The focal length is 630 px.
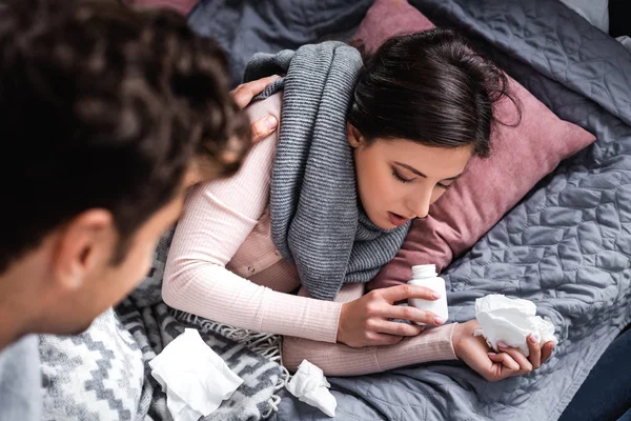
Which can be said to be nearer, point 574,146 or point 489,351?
point 489,351

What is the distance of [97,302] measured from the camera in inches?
23.7

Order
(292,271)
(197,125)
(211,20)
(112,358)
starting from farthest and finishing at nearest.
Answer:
(211,20), (292,271), (112,358), (197,125)

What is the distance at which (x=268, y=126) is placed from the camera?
125 centimetres

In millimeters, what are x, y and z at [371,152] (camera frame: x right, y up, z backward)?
(108, 113, -1205)

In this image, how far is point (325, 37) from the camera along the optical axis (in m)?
1.69

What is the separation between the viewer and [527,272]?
1381 millimetres

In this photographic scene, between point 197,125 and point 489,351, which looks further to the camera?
point 489,351

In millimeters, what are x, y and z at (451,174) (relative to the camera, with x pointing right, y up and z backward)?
(257, 69, -1182)

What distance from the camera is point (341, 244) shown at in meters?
1.31

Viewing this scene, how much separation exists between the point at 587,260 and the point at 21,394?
1126 mm

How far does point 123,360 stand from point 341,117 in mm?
617

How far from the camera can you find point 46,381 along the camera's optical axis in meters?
1.02

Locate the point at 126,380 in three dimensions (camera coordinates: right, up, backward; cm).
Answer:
(-34, -30, -111)

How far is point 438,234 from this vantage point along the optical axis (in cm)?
143

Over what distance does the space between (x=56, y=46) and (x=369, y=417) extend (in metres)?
0.97

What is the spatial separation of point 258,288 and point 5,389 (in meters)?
0.58

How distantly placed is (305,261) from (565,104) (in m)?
0.79

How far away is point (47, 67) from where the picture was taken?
1.46 ft

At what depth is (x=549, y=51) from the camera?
61.5 inches

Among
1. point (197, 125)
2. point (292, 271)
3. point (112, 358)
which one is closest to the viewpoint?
point (197, 125)

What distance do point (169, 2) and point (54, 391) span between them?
1215 mm

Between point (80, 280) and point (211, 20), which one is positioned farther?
point (211, 20)
